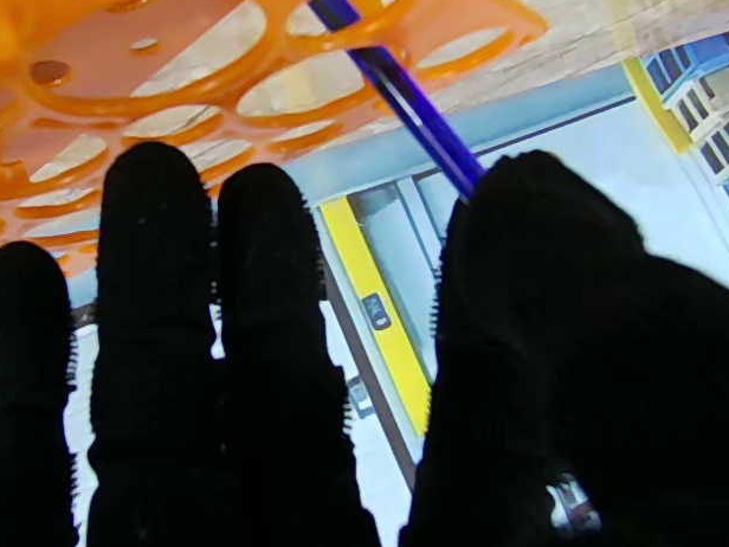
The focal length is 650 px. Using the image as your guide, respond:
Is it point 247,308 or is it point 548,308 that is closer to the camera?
point 548,308

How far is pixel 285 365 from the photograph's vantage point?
0.102 m

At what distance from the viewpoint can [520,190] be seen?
84 millimetres

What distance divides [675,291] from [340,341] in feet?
0.982

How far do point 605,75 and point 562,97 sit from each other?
0.107 ft

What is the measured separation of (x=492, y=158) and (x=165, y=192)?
325 millimetres

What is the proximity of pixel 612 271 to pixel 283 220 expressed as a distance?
5.3 centimetres

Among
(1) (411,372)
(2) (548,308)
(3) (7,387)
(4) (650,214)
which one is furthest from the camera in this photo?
(4) (650,214)

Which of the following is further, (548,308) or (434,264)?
(434,264)

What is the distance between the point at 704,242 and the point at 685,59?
0.384ft

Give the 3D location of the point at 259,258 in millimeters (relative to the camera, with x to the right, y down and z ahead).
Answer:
(-17, -2, 104)

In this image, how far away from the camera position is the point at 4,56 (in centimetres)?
5.8

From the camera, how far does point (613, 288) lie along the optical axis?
7.1cm

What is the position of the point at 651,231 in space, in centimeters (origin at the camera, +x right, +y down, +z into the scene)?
(16.5, -2.5, 40.2)

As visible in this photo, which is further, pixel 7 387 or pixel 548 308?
pixel 7 387

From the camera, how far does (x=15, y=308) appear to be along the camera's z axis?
0.099m

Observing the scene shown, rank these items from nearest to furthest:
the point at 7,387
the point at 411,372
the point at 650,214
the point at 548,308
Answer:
the point at 548,308, the point at 7,387, the point at 411,372, the point at 650,214

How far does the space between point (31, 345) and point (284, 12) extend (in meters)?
0.065

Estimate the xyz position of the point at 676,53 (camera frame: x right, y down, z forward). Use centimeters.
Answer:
(19.1, -13.7, 42.7)

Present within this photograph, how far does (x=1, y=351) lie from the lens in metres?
0.096

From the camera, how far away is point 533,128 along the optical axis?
402mm

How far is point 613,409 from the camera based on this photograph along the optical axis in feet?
0.219

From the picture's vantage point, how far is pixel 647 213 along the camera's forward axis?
40.4 centimetres
